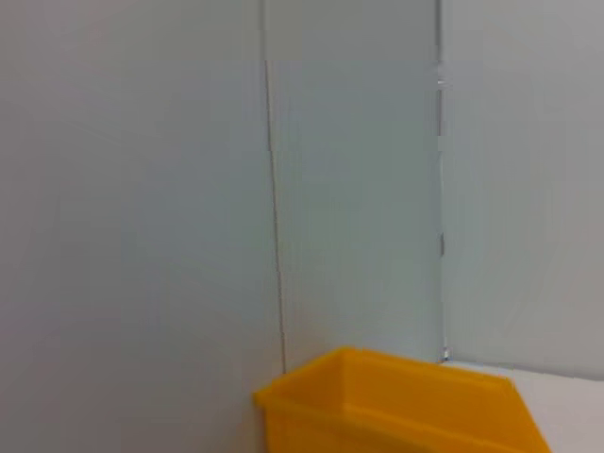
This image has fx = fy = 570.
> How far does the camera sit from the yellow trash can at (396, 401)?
57.0 cm
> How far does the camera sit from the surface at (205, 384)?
47.2 cm
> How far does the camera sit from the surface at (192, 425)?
46.1 cm
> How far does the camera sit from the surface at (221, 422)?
48.8 cm
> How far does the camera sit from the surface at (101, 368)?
39.5 cm
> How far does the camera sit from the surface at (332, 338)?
62.6 cm
